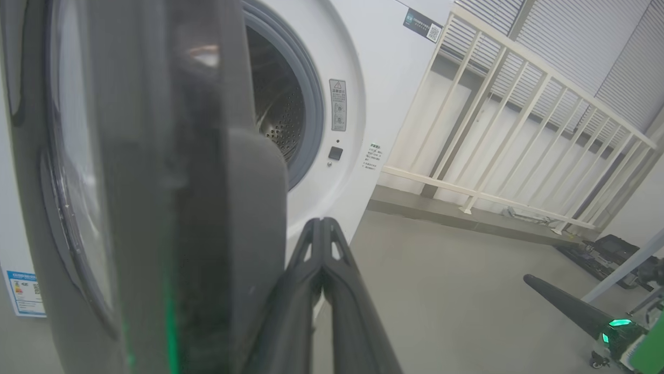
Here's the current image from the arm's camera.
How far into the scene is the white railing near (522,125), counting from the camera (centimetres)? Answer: About 143.9 centimetres from the camera.
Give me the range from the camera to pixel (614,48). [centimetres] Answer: About 135.3 centimetres.
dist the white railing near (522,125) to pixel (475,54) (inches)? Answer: Straight line: 19.9 inches.
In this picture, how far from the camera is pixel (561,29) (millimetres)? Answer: 1256 millimetres or so.
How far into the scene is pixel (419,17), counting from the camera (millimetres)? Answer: Somewhere near 385 millimetres.
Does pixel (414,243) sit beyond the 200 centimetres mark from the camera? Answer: no
